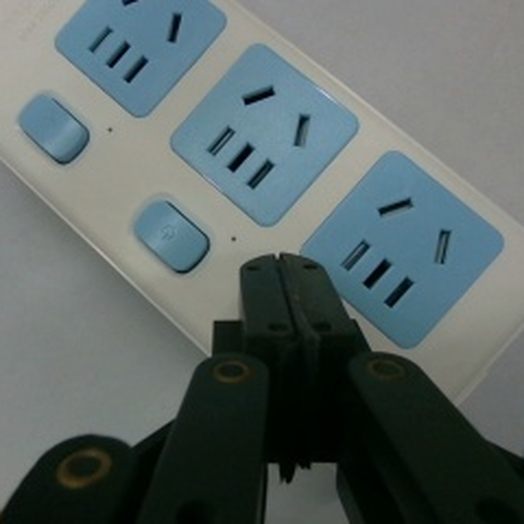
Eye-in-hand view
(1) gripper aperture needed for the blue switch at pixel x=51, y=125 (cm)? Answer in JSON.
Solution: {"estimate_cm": 1.1}
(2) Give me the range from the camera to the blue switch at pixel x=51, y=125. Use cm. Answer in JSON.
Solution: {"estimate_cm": 12.0}
